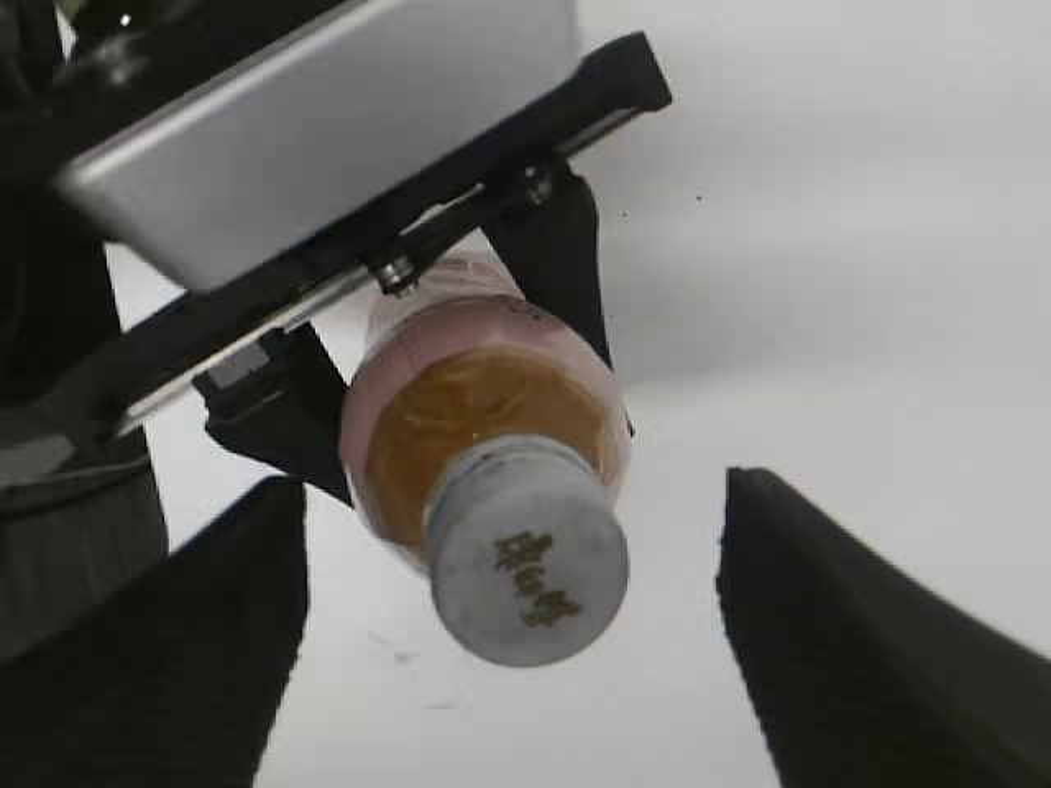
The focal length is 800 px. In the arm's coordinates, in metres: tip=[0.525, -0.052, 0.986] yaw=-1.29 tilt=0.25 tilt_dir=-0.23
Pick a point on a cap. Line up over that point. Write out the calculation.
Cap: at (527, 550)
Where the gripper would land: (521, 532)
Error right in the picture ≈ -0.001 m
Error up in the picture ≈ 0.001 m
Picture right, in the arm's axes = (cos(yaw), sin(yaw)) = (cos(-1.29), sin(-1.29)) = (0.277, -0.961)
Picture up, in the arm's axes = (-sin(yaw), cos(yaw)) = (0.961, 0.277)
Move = error right * picture right + error up * picture up = -0.001 * (0.277, -0.961) + 0.001 * (0.961, 0.277) = (0.001, 0.001) m
Goal = tip + move = (0.525, -0.052) + (0.001, 0.001) = (0.526, -0.051) m
Distance to move = sqrt(0.001^2 + 0.001^2) = 0.001 m
Lined up to begin with (within 0.02 m)? 0.001 < 0.02, so yes
